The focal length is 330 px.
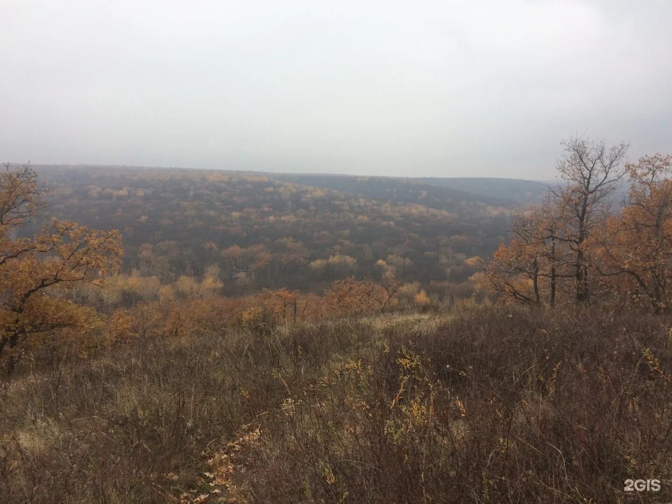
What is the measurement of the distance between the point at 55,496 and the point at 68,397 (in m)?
2.46

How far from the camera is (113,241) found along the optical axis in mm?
15305

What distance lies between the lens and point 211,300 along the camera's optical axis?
63781 mm

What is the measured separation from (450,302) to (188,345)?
11.1 metres

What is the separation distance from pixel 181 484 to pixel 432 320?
227 inches

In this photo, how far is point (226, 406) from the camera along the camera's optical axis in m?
3.42

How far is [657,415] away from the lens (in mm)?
2119

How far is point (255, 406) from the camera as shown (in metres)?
3.35

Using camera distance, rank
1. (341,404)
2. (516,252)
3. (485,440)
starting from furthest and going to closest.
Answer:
1. (516,252)
2. (341,404)
3. (485,440)

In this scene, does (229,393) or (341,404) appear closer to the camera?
(341,404)

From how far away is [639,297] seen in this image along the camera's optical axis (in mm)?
9438

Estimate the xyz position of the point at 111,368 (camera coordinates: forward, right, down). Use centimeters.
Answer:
(522, -357, 185)

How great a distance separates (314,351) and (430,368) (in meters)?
2.13

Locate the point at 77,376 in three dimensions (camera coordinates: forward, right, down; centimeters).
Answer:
(496, -390, 188)

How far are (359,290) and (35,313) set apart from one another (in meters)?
39.1

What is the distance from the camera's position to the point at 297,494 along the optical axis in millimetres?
1882

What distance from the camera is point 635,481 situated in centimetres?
162

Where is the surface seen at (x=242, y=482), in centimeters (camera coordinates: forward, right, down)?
(221, -63, 155)

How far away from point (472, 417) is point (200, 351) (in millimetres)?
4640

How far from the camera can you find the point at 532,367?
3.36m

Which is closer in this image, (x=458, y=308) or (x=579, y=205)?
(x=458, y=308)

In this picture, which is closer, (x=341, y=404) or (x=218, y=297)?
(x=341, y=404)

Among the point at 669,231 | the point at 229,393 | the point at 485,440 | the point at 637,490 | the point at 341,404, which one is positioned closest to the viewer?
the point at 637,490
